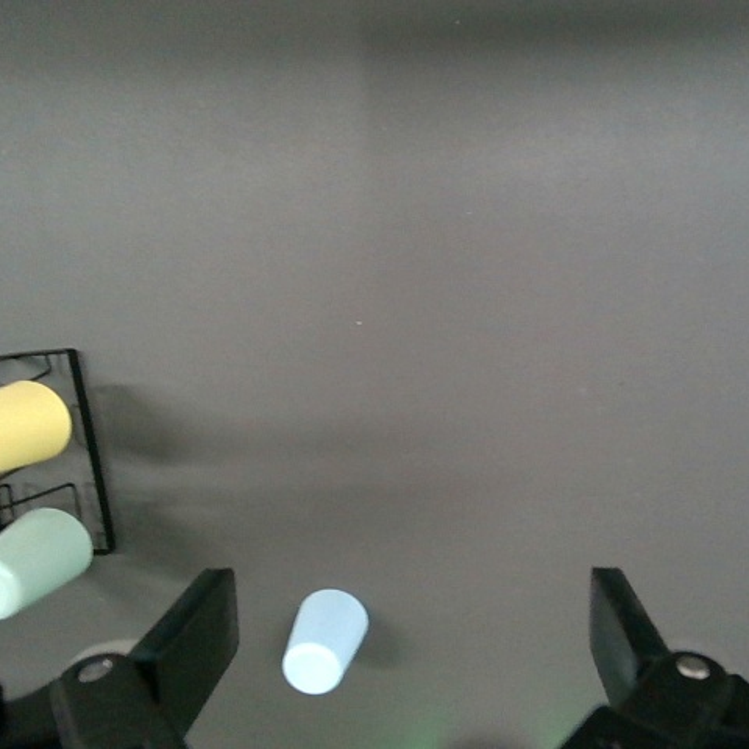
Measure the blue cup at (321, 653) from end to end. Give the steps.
Actual size ≈ 10.4 cm
Opposite edges: (307, 695), (342, 591)
Size in pixels = √((342 − 307)² + (695 − 591)²) = 110 px
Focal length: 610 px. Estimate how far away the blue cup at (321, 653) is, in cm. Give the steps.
Depth = focal length × actual size ÷ size in pixels = 610 × 10.4 ÷ 110 = 57.7 cm
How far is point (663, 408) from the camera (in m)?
0.586
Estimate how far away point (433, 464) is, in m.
0.613
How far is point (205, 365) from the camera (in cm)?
60.5
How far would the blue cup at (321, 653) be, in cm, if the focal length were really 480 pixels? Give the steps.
Depth = focal length × actual size ÷ size in pixels = 480 × 10.4 ÷ 110 = 45.4 cm
